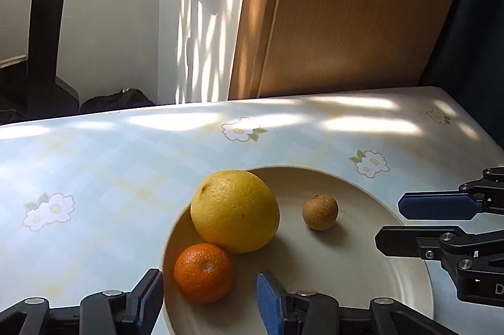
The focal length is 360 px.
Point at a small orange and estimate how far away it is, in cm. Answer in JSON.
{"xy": [204, 272], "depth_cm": 21.0}
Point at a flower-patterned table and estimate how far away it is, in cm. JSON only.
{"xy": [34, 176], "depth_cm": 29.0}
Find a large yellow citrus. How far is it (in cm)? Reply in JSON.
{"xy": [235, 211], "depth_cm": 22.0}
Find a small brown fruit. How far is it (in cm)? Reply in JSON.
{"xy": [319, 211], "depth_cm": 25.9}
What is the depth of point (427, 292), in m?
0.22
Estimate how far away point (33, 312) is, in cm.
8.7
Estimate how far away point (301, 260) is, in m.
0.25
